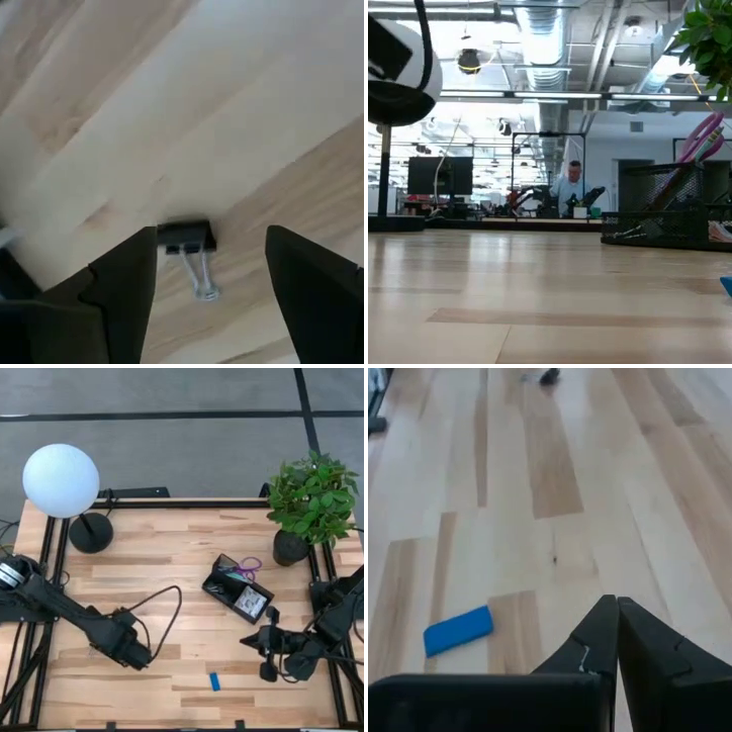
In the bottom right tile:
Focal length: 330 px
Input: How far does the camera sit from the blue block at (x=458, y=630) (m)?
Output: 0.234
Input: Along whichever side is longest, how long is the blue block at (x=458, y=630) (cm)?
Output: 4.9
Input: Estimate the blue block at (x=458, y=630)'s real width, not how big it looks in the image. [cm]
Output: 2.1
